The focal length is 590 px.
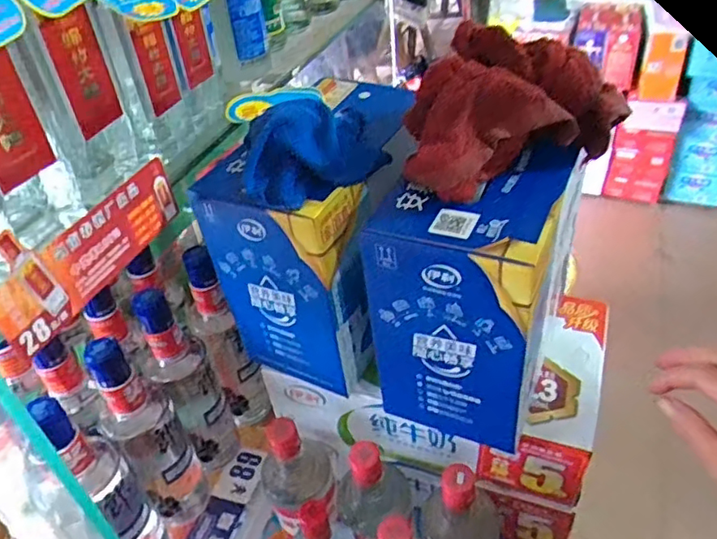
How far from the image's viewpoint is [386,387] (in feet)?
1.836

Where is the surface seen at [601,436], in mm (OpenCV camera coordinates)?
(443, 304, 1077)

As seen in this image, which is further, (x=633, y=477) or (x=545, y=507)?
(x=633, y=477)

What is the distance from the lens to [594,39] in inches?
80.12

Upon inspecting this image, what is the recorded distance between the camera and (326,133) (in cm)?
47.6

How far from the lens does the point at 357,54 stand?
2.571m

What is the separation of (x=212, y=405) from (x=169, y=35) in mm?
378

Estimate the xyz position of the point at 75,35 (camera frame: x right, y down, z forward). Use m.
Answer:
(-0.194, -0.160, 0.407)

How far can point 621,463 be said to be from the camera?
3.551 ft

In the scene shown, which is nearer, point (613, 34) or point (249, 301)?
point (249, 301)

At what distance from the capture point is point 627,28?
2027 millimetres

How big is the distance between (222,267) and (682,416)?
1.291 ft

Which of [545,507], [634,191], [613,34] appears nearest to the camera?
[545,507]

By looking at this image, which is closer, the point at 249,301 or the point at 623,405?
the point at 249,301

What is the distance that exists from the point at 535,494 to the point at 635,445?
1.726 feet

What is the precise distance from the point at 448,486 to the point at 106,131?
1.356ft

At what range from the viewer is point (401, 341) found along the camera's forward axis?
500mm

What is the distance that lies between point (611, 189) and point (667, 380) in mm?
2138

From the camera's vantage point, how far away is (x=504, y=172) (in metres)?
0.464

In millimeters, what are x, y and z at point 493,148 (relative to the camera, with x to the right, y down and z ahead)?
(101, -90, 441)

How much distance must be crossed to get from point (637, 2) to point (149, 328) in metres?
2.146

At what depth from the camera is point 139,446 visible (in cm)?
60.6

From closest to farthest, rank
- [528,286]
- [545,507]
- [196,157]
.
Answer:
[528,286] < [196,157] < [545,507]
